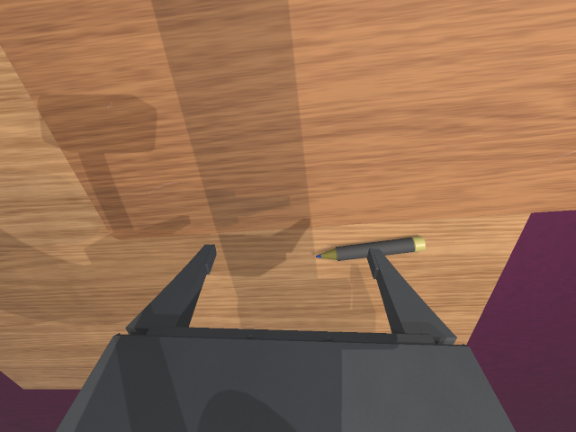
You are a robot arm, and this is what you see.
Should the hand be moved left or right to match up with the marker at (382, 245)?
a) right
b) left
a)
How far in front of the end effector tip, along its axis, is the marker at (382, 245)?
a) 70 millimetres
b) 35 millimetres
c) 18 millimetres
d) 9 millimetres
a)
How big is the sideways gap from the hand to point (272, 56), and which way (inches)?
0.6 inches to the left
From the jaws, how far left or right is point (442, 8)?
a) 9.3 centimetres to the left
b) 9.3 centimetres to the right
b)
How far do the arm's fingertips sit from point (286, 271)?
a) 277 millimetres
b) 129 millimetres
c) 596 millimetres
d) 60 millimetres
b)
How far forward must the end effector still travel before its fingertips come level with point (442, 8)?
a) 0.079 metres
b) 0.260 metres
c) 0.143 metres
a)
